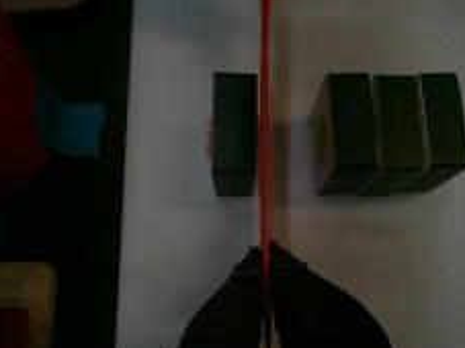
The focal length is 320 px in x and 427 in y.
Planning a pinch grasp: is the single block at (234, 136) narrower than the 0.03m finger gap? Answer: yes
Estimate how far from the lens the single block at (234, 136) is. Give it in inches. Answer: roughly 4.9in
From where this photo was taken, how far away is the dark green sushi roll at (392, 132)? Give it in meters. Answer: roughly 0.123m
